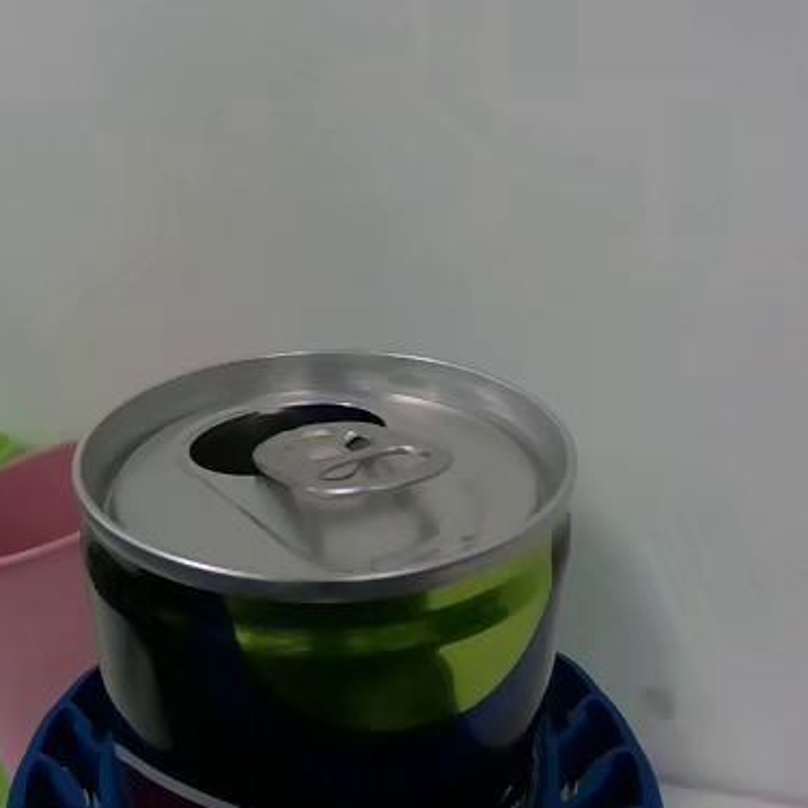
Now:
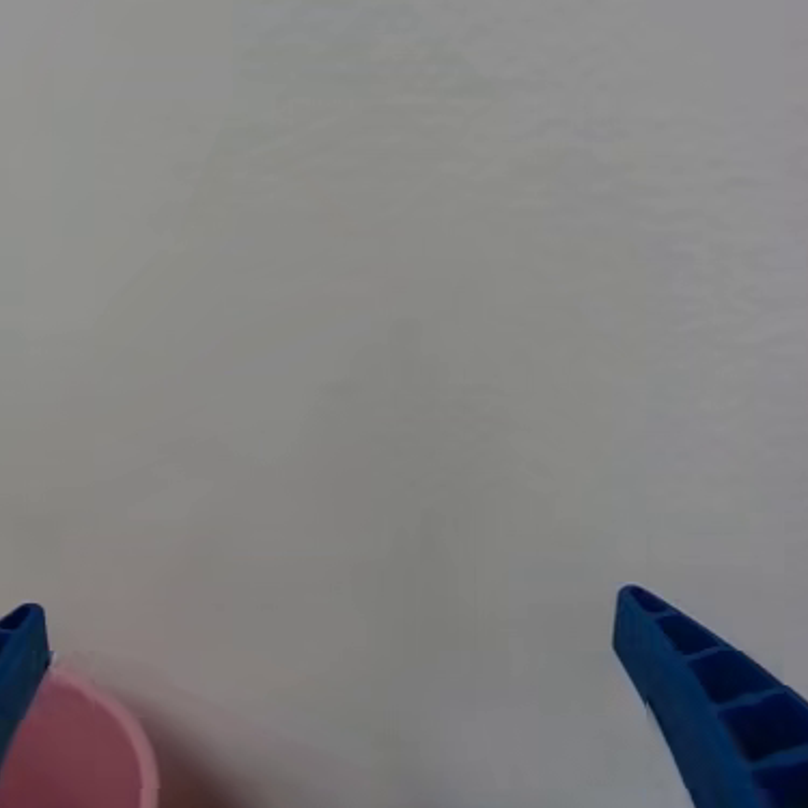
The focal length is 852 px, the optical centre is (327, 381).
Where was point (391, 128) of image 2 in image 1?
[256, 84]
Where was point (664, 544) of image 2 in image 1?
[407, 247]
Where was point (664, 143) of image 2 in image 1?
[362, 66]
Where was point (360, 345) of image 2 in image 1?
[263, 190]
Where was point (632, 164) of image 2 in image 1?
[353, 78]
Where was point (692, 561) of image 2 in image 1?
[419, 252]
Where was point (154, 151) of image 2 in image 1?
[153, 118]
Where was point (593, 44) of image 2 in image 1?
[327, 31]
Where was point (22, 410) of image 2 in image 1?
[103, 278]
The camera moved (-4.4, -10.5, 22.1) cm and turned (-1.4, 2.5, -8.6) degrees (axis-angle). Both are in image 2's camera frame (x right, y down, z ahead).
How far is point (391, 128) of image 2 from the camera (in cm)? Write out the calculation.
Same point in image 1: (256, 84)
Lens distortion: small
Without the rotation = (256, 84) rotated by (1.4, -2.5, 8.6) degrees = (265, 49)
Disparity in x = 265 - 391 = -126 px
Pixels from centre = 265 - 327 = -62 px
Depth = (focal length × move right - pixels from centre × move ahead) / disparity = (852 × (-4.4) - (-62) × 22.1) / (-126) = (-3748.8 - (-1370.2)) / (-126) = -2378.6 / (-126) = 18.9 cm
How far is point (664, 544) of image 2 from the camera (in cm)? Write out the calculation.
Same point in image 1: (407, 247)
Lens distortion: small
Without the rotation = (407, 247) rotated by (1.4, -2.5, 8.6) degrees = (391, 237)
Disparity in y = 237 - 544 = -307 px
Pixels from centre = 237 - 381 = -144 px
Depth = (focal length × move down - pixels from centre × move ahead) / disparity = (852 × (-10.5) - (-144) × 22.1) / (-307) = (-8946 - (-3182.4)) / (-307) = -5763.6 / (-307) = 18.8 cm
